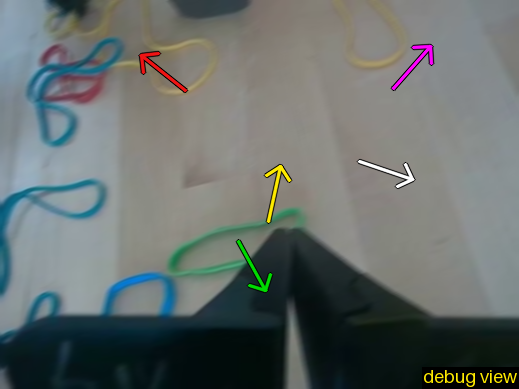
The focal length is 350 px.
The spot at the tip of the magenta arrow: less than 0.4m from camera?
Yes.
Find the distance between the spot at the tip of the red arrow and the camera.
The distance from the camera to the spot at the tip of the red arrow comes out to 0.266m.
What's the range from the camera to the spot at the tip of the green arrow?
From the viewpoint of this photo, the spot at the tip of the green arrow is 0.068m away.
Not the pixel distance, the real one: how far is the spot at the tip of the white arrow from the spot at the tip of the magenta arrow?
Going straight from the spot at the tip of the white arrow to the spot at the tip of the magenta arrow covers 0.084m.
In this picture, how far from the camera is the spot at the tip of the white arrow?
In this image, the depth of the spot at the tip of the white arrow is roughly 0.179m.
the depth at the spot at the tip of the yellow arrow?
The distance from the camera to the spot at the tip of the yellow arrow comes out to 0.202m.
